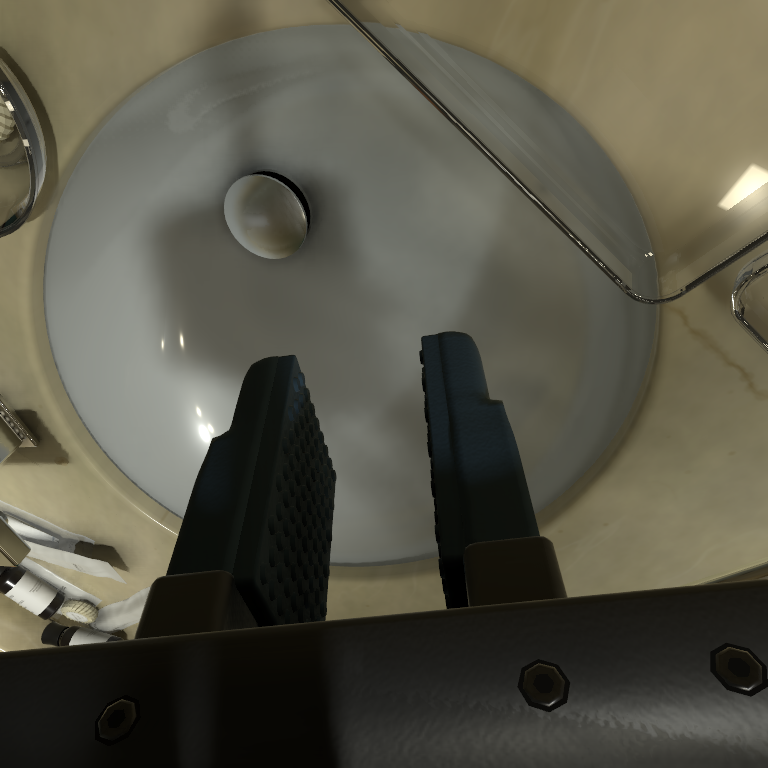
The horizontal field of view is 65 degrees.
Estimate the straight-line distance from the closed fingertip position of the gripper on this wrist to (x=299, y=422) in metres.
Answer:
0.021

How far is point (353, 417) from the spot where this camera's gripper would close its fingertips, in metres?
0.408

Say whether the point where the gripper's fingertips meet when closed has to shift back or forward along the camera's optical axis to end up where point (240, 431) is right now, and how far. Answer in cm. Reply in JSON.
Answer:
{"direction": "back", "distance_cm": 2.8}

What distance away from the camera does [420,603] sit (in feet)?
1.636

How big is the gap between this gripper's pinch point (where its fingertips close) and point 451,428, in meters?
0.038

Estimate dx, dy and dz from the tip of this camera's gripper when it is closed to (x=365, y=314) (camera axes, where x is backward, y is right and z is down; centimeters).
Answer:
(-35.8, -1.3, -6.3)

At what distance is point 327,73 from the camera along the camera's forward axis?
36.1 centimetres

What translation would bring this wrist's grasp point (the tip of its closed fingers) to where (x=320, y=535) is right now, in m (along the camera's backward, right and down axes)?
(0.013, -0.010, 0.024)

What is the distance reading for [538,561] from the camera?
7.3cm

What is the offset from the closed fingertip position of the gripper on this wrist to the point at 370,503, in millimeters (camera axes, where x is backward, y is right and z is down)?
(-407, -10, 101)

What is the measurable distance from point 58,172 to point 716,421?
377 mm

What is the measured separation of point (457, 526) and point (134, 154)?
0.387m

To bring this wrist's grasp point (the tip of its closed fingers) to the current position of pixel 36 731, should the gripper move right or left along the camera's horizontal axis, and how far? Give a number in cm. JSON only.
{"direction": "left", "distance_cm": 3.4}

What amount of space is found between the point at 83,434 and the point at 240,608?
460mm

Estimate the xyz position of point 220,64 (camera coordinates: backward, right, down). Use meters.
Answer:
(-0.335, -0.091, -0.178)

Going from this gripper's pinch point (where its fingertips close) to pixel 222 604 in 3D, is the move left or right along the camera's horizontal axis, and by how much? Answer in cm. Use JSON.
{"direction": "left", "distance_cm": 1.9}

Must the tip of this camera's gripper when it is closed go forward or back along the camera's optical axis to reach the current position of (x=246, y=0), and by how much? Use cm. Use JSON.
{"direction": "forward", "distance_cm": 11.6}

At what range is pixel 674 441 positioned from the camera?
0.333 meters

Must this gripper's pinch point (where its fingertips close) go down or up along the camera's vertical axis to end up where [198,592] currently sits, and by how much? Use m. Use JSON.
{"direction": "down", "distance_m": 0.021}

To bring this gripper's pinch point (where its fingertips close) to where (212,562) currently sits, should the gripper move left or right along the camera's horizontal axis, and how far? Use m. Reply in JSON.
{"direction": "left", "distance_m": 0.021}
